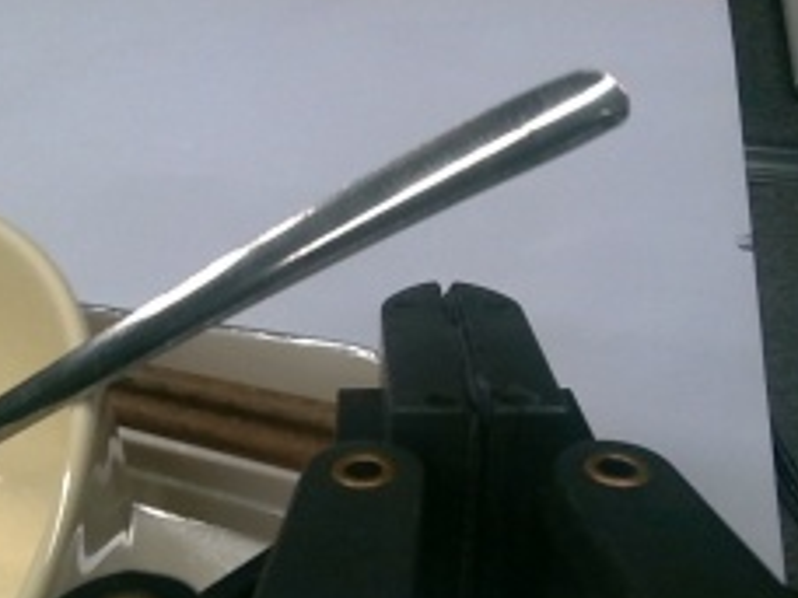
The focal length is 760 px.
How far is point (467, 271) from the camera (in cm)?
19.7
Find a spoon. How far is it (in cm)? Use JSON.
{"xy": [568, 110], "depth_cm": 8.2}
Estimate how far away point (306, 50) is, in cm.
26.9
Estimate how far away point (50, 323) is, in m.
0.109
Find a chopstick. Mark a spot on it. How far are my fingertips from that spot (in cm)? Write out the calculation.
Where the fingertips would meet: at (440, 344), depth ≈ 11.2 cm
Chopstick: at (260, 424), depth ≈ 15.5 cm
Forward = object depth - fingertip depth = 15.5 - 11.2 = 4.3 cm
Right of the fingertips ≈ -3.3 cm
Down from the fingertips ≈ 1.9 cm
Total distance = √(forward² + right² + down²) = √(4.3² + (-3.3)² + 1.9²) = 5.7 cm
